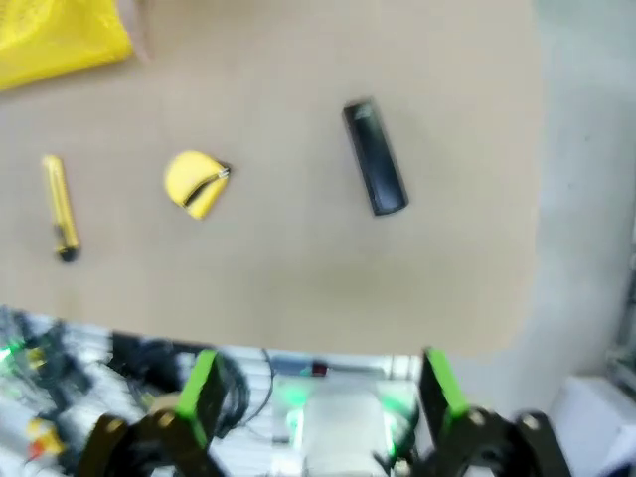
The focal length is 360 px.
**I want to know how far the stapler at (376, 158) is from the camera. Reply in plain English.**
Roughly 1.1 feet from the viewpoint.

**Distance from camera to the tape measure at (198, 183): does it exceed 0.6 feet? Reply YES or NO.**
YES

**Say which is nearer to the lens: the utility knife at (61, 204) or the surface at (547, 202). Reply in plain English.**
The utility knife at (61, 204) is nearer the lens.

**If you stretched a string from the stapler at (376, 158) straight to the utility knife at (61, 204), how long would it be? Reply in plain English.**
Straight line: 1.3 feet.

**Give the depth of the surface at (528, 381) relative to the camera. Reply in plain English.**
Roughly 4.7 feet.

